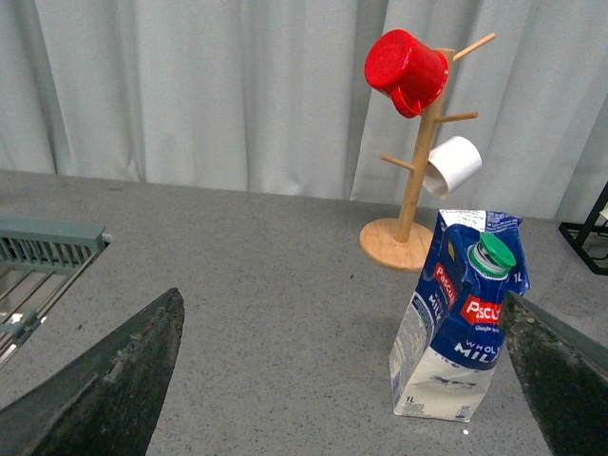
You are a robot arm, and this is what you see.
Input: From this photo, how wide is the red mug?
Output: 0.094 m.
